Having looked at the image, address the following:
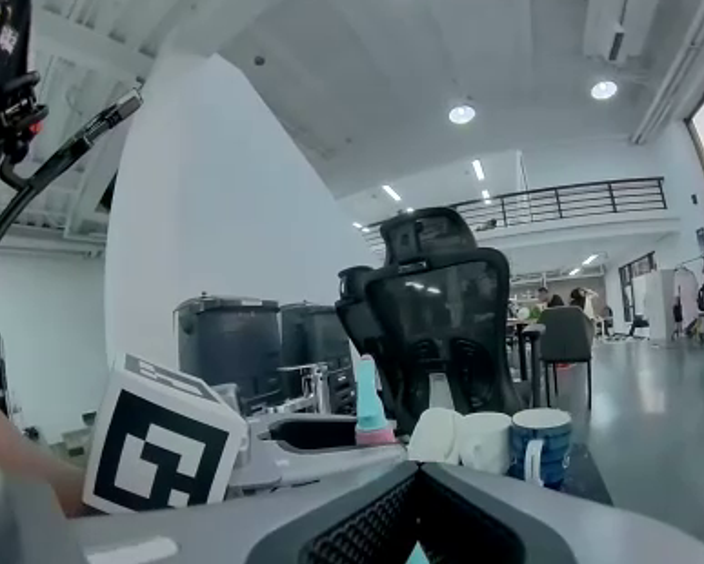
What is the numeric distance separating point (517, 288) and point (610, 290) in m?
2.841

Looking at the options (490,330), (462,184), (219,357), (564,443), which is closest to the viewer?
(564,443)

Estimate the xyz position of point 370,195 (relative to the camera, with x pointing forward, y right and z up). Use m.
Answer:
(7.887, 0.452, 2.450)

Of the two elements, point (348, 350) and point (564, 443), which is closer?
point (564, 443)

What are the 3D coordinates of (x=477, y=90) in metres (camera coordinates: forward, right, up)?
(4.502, 2.107, 3.774)

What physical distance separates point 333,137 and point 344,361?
5.798 meters

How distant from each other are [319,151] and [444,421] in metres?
7.542

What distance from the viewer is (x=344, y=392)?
88.26 inches

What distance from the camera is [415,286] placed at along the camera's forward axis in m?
0.865

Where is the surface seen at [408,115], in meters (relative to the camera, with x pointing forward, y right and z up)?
(5.564, 1.019, 3.594)

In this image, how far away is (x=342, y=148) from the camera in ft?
22.219

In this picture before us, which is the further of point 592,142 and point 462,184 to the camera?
point 462,184

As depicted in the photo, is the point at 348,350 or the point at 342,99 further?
the point at 342,99

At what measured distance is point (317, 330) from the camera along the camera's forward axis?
7.643 feet

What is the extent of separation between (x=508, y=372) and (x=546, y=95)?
6.018m

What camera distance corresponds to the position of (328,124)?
614.8 cm

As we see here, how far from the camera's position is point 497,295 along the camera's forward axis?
0.715 meters

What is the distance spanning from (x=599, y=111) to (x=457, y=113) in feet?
9.683

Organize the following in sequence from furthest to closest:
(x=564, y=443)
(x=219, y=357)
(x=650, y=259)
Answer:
(x=650, y=259) → (x=219, y=357) → (x=564, y=443)

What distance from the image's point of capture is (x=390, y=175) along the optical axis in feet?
23.510

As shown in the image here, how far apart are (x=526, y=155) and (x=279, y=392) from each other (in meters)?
6.860

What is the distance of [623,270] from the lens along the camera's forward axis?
489.3 centimetres

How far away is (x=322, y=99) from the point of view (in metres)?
5.486
